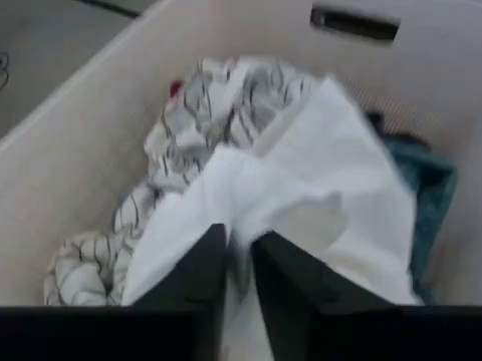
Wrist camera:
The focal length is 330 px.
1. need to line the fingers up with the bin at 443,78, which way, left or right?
right
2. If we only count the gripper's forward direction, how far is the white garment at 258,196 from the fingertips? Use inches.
0.4 in
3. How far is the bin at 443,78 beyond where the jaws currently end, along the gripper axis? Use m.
0.173 m
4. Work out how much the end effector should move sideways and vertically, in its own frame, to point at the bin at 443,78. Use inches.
right 6.8 in / up 1.8 in
